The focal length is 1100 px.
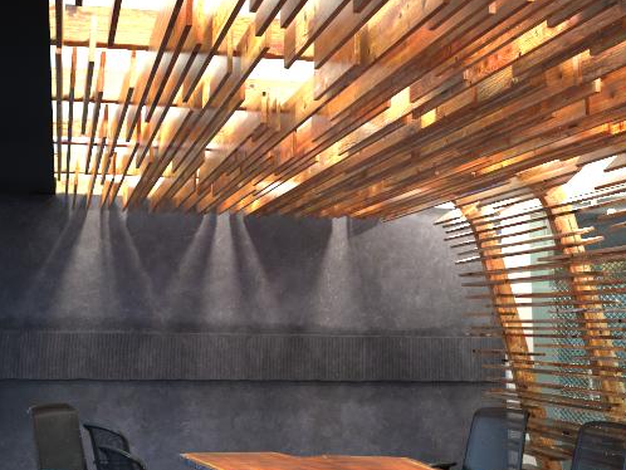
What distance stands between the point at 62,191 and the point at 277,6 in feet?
25.5

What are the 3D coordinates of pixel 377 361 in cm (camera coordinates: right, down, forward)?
(66, 127, 1175)

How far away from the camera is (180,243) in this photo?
11.4 m

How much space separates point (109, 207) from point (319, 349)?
261 centimetres

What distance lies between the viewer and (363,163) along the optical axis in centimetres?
767

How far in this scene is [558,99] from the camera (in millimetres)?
5579

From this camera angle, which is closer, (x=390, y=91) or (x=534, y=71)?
(x=534, y=71)

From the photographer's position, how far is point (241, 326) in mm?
11497

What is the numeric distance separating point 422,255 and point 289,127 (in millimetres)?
5814

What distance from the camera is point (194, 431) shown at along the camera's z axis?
37.1 feet

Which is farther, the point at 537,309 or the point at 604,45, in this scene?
the point at 537,309

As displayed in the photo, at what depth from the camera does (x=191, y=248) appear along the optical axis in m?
11.4

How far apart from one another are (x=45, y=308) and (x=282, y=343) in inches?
93.9

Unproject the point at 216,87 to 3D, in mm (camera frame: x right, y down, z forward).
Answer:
(-461, -703, 5242)

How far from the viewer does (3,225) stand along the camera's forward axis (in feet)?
36.2

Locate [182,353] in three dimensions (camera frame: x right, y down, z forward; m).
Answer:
(-1.30, 1.15, 11.32)

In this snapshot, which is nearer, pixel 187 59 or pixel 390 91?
pixel 187 59

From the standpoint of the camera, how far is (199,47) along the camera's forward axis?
173 inches

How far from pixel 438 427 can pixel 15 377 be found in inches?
168

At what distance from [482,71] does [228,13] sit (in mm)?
1417

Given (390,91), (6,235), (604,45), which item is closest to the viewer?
(604,45)

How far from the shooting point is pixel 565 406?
907cm

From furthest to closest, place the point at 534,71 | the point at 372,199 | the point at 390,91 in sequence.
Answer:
the point at 372,199 > the point at 390,91 > the point at 534,71
